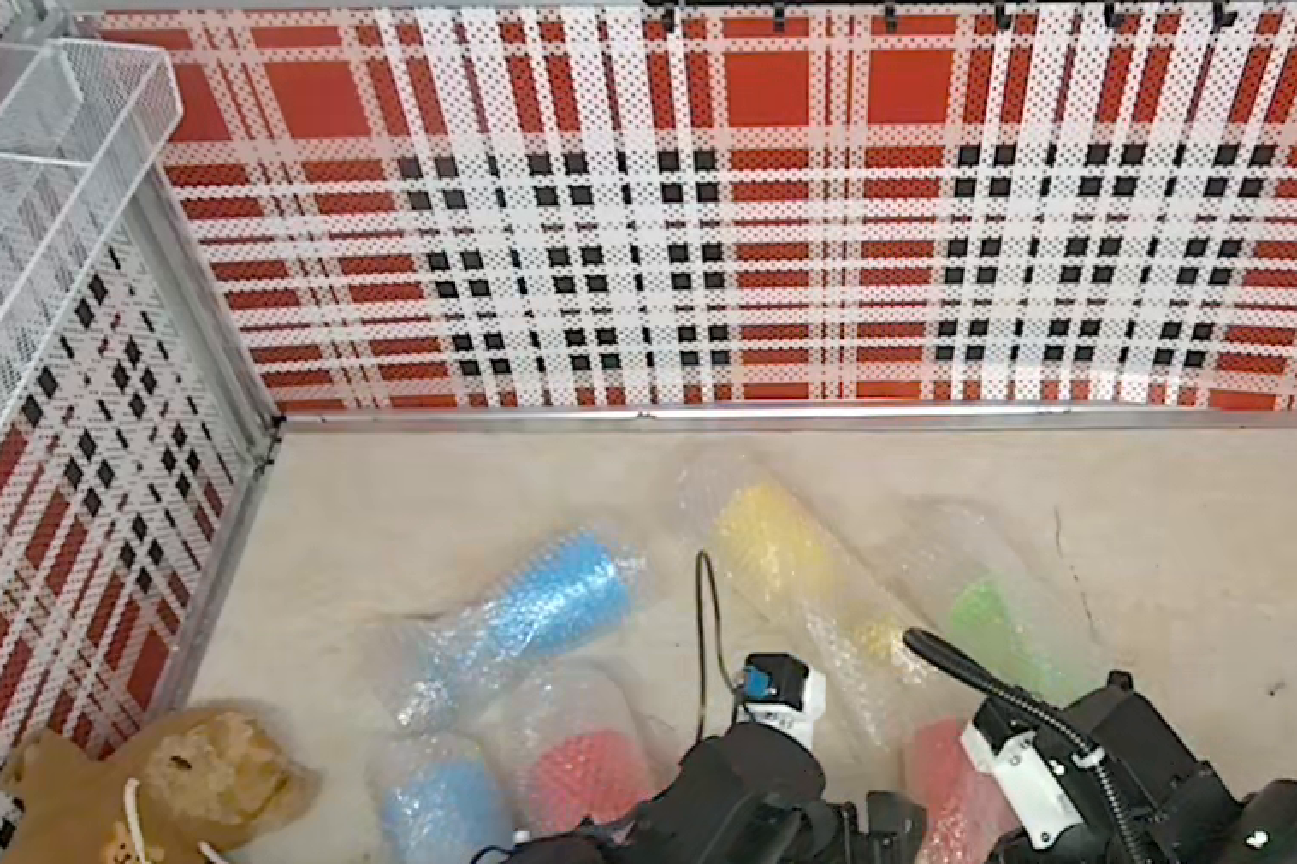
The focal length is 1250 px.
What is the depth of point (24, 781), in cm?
85.6
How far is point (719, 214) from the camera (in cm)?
111.4
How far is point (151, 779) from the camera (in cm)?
87.9
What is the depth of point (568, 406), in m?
1.287
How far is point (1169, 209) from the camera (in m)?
1.115
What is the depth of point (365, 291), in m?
1.162
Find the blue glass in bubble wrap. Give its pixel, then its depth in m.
(574, 582), 1.010 m
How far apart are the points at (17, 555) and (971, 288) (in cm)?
82.0
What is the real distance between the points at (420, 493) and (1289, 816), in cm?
84.6
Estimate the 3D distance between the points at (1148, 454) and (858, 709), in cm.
45.5
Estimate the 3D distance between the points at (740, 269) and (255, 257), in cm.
43.6
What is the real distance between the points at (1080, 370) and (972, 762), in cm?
61.0
